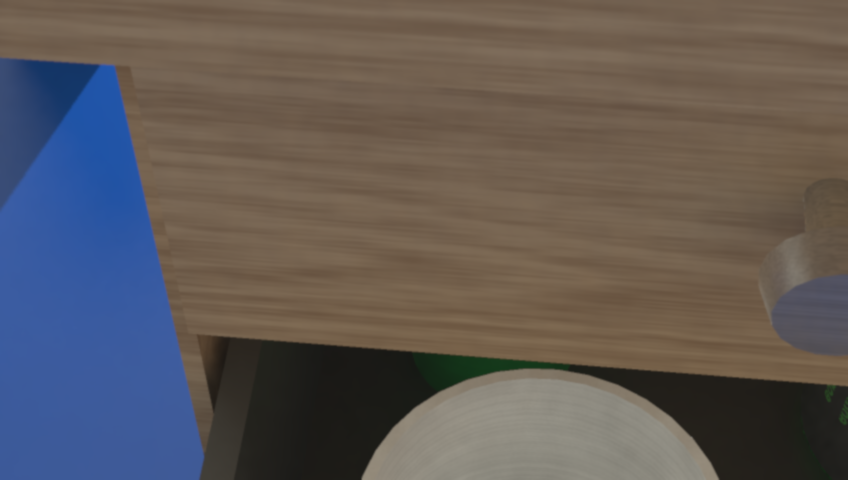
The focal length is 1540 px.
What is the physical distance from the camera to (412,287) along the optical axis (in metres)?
0.322

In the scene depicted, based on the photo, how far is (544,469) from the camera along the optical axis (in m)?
0.432

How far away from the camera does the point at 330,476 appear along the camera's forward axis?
47.1 centimetres

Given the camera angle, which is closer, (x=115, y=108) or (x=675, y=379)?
(x=675, y=379)

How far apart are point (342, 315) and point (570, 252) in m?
0.055

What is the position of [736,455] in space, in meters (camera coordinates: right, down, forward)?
(0.096, 0.066, 0.474)

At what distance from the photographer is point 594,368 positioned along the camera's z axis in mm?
495

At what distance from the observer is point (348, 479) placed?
0.470m

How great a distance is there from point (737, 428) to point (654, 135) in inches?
8.76

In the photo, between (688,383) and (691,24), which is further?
(688,383)

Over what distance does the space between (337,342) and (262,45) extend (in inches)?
5.70

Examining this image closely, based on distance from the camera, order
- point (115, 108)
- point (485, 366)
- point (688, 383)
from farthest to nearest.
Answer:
point (115, 108) > point (688, 383) > point (485, 366)

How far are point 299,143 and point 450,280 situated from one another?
0.159 ft

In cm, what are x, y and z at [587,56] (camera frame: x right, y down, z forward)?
(2.1, -2.4, 20.0)

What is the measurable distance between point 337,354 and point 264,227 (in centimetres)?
19.2

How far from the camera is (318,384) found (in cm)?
49.2

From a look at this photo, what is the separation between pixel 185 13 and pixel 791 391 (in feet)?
1.091

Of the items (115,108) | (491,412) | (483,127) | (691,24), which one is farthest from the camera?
(115,108)

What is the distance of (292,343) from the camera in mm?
432

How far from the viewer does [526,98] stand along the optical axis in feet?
0.903

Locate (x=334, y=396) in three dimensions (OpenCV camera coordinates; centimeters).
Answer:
(-2.8, 5.0, 48.9)

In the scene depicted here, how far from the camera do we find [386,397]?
488 millimetres

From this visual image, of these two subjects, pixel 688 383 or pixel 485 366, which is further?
pixel 688 383
